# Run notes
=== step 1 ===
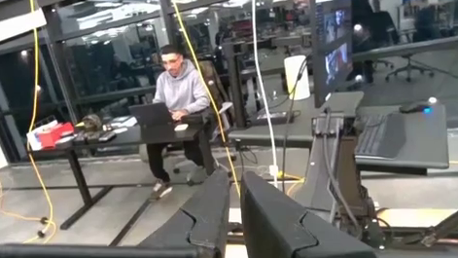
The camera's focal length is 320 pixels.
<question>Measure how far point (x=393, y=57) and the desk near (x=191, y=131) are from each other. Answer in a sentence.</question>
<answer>A string stretched from point (x=393, y=57) to the desk near (x=191, y=131) would measure 7.4 feet.</answer>
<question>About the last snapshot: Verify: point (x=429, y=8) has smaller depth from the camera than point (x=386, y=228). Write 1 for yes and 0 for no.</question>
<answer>0</answer>
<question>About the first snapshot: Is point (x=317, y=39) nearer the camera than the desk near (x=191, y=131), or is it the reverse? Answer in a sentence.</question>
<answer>Between point (x=317, y=39) and the desk near (x=191, y=131), the lens is nearest to point (x=317, y=39).</answer>
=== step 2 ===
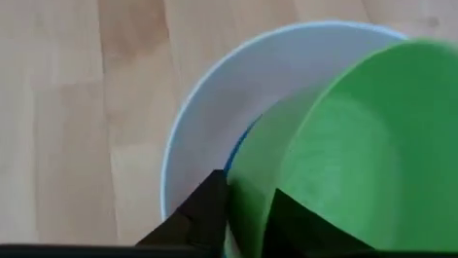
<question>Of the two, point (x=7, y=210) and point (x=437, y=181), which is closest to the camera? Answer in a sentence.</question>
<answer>Looking at point (x=7, y=210) and point (x=437, y=181), what sits nearer the lens is point (x=437, y=181).</answer>
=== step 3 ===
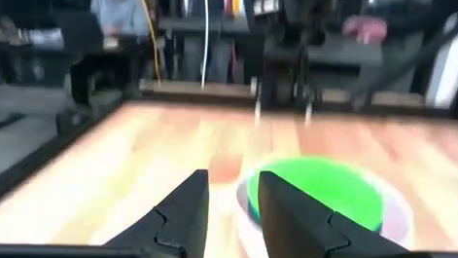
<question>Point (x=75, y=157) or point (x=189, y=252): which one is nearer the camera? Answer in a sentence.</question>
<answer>Checking point (x=75, y=157) against point (x=189, y=252), the one with less depth is point (x=189, y=252).</answer>
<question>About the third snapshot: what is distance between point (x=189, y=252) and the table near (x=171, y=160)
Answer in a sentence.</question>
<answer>The distance separating point (x=189, y=252) and the table near (x=171, y=160) is roughly 1.5 feet.</answer>
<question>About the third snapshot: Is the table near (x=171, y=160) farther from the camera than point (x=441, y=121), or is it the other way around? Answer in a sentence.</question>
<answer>Out of the table near (x=171, y=160) and point (x=441, y=121), the one further from the camera is point (x=441, y=121).</answer>
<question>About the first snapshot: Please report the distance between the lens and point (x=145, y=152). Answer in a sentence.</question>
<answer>In camera coordinates, point (x=145, y=152) has a depth of 11.0 feet.</answer>
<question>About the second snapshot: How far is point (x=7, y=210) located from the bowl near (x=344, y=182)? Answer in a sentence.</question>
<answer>The distance from point (x=7, y=210) to the bowl near (x=344, y=182) is 0.6 feet.</answer>
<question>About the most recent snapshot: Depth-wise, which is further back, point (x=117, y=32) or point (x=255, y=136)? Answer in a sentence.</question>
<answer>Comparing point (x=255, y=136) and point (x=117, y=32), the more distant object is point (x=117, y=32).</answer>
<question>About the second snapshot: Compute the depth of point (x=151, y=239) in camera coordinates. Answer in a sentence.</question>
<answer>The z-distance from the camera to point (x=151, y=239) is 0.2 feet.</answer>
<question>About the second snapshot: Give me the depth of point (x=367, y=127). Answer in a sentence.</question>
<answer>The camera sees point (x=367, y=127) at a depth of 0.4 feet.</answer>
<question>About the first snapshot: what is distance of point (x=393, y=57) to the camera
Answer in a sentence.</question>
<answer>The camera depth at point (x=393, y=57) is 10.6 feet.</answer>
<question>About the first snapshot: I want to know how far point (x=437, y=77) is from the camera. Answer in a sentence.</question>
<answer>The distance between the lens and point (x=437, y=77) is 10.6 feet.</answer>
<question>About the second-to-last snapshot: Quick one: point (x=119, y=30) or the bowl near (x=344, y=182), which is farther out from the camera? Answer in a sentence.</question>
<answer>Looking at the bowl near (x=344, y=182) and point (x=119, y=30), the one further back is point (x=119, y=30).</answer>
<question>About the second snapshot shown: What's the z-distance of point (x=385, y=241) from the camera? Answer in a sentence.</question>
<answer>By my estimate, point (x=385, y=241) is 0.4 feet from the camera.</answer>
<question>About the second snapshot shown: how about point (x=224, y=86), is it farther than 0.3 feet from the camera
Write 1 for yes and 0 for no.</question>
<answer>1</answer>
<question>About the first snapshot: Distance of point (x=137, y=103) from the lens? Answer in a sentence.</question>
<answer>From the lens, point (x=137, y=103) is about 12.1 feet away.</answer>
